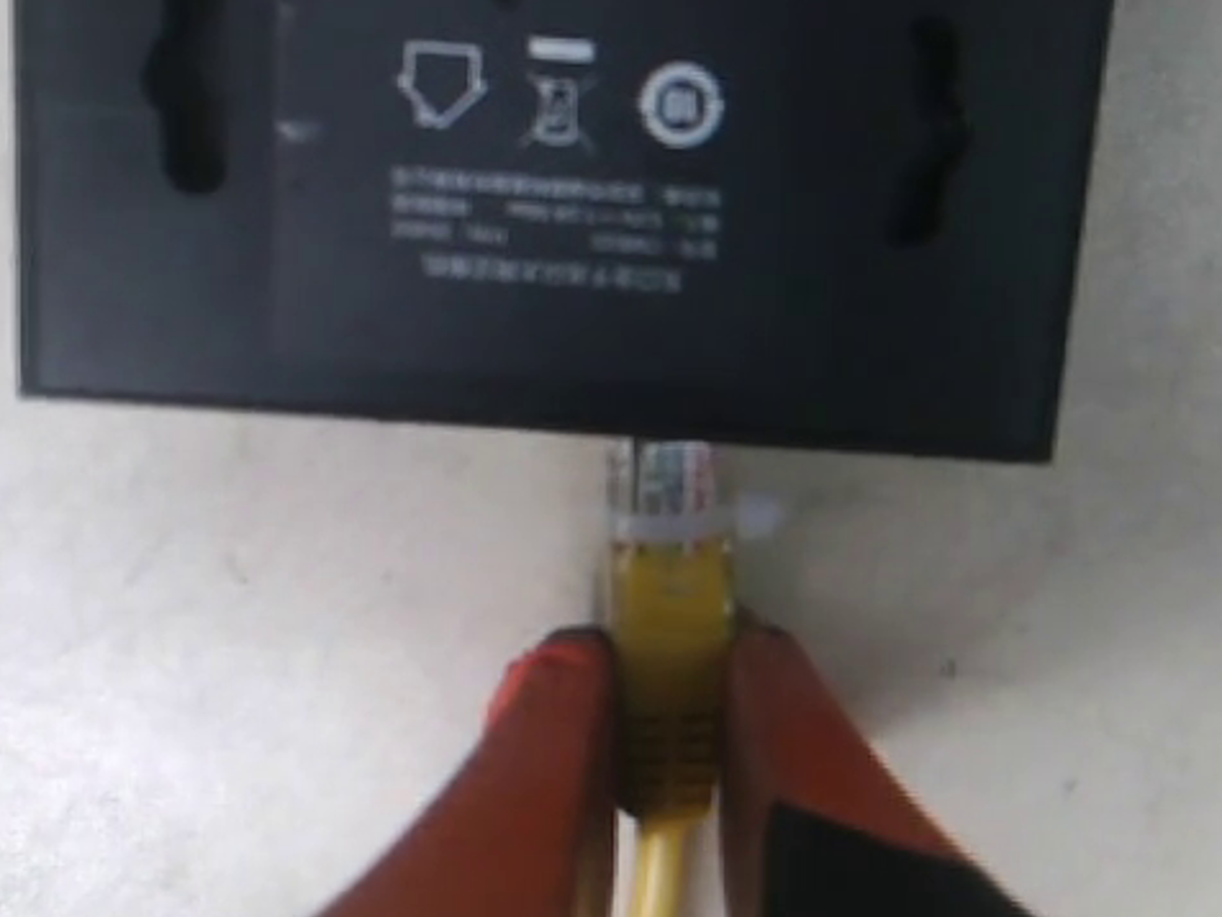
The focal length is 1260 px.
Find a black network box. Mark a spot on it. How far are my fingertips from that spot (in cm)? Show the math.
Where the fingertips would meet: at (676, 719), depth ≈ 12.0 cm
Black network box: at (532, 160), depth ≈ 9.6 cm
Ahead = object depth − fingertip depth = 9.6 − 12.0 = -2.4 cm
Right of the fingertips ≈ -1.1 cm
Down from the fingertips ≈ -4.9 cm
Total distance = √(ahead² + right² + down²) = √((-2.4)² + (-1.1)² + (-4.9)²) = 5.6 cm
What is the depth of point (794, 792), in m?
0.087
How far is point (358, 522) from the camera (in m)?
0.131
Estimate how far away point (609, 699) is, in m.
0.108
